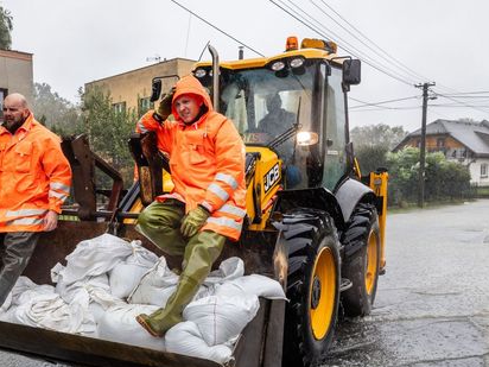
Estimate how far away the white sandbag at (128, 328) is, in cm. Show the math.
Endpoints: (96, 328), (164, 340)
Real size ≈ 39.5 cm
Size in pixels = √((164 - 96)² + (340 - 328)²) = 69 px
Focal length ≈ 630 px
Depth = focal length · real size / size in pixels = 630 · 39.5 / 69 = 360.7 cm
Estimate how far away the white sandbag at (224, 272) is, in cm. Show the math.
Endpoints: (204, 282), (245, 269)
Real size ≈ 27.9 cm
Size in pixels = √((245 - 204)² + (282 - 269)²) = 43 px
Depth = focal length · real size / size in pixels = 630 · 27.9 / 43 = 408.8 cm
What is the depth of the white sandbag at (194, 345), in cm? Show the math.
Endpoints: (164, 335), (232, 351)
Real size ≈ 37.4 cm
Size in pixels = √((232 - 164)² + (351 - 335)²) = 70 px
Depth = focal length · real size / size in pixels = 630 · 37.4 / 70 = 336.6 cm
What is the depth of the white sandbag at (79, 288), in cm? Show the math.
Endpoints: (56, 291), (109, 284)
Real size ≈ 35.9 cm
Size in pixels = √((109 - 56)² + (291 - 284)²) = 53 px
Depth = focal length · real size / size in pixels = 630 · 35.9 / 53 = 426.7 cm
